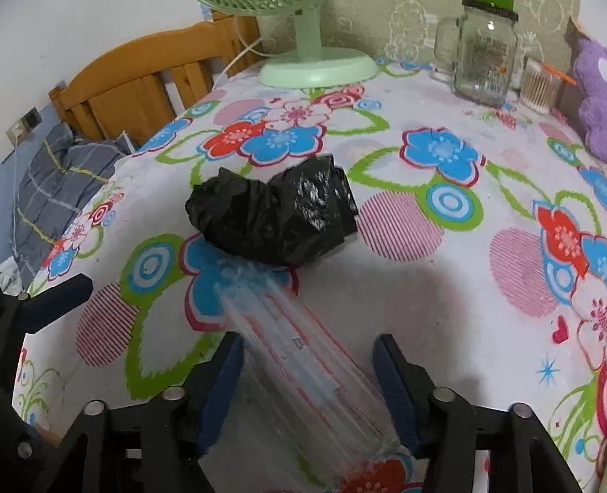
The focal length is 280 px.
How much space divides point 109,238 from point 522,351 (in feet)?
0.96

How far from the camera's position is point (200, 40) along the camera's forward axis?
426mm

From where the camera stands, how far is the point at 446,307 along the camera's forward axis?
12.7 cm

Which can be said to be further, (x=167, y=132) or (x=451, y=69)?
(x=451, y=69)

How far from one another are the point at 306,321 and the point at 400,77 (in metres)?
0.36

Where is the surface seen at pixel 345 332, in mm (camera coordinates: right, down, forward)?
(20, 40, 127)

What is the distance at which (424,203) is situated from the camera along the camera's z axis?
0.17m

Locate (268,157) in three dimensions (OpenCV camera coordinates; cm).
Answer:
(-2.9, -7.4, 22.4)

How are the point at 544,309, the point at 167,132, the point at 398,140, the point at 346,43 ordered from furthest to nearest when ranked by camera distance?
the point at 346,43
the point at 167,132
the point at 398,140
the point at 544,309

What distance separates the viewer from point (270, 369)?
0.396ft

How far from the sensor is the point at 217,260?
0.16 metres

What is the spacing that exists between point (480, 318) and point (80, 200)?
84.0 centimetres

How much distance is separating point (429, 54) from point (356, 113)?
0.27 meters

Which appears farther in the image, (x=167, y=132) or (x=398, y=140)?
(x=167, y=132)

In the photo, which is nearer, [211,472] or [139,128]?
[211,472]

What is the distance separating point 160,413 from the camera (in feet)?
0.21

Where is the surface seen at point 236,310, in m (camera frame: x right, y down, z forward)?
(-0.035, 0.033, 0.141)

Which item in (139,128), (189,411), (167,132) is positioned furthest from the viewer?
(139,128)

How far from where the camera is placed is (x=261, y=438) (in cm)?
10.1

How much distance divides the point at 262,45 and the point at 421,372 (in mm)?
581

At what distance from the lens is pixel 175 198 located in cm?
20.8

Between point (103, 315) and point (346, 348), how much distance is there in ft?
0.51

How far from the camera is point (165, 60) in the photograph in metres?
0.48
